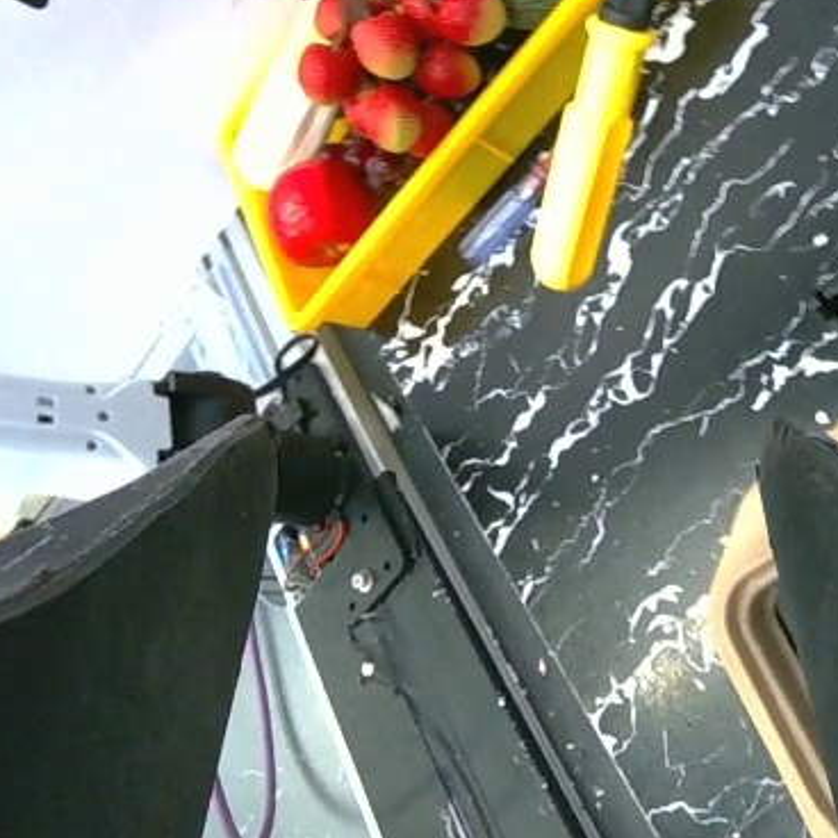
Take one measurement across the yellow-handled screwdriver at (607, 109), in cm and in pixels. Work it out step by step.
True size ~ 1.7 cm
Endpoints: (572, 100), (632, 116)
Size in pixels = sqrt((632 - 572)**2 + (116 - 100)**2) = 62 px
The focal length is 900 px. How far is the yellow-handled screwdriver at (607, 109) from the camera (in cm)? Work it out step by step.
Depth = focal length * true size / size in pixels = 900 * 1.7 / 62 = 24.7 cm
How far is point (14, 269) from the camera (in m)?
0.753
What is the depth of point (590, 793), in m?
0.457
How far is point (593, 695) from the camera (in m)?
0.465
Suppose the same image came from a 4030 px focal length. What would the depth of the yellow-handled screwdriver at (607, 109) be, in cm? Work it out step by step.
Depth = focal length * true size / size in pixels = 4030 * 1.7 / 62 = 110.5 cm
